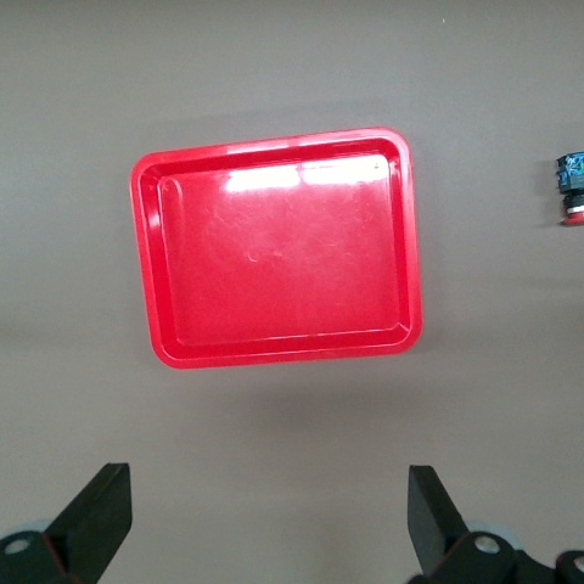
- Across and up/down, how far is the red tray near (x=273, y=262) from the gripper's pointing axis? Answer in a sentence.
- To center the red tray near (x=273, y=262) on the tool axis, the gripper moves 25 millimetres to the left and 68 millimetres up.
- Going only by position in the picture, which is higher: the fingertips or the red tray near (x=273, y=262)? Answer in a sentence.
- In the picture, the red tray near (x=273, y=262) appears higher than the fingertips.
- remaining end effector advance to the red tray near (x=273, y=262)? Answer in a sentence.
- The axial distance from the jaws to the red tray near (x=273, y=262) is 433 millimetres.
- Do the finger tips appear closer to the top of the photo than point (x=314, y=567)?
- Yes.
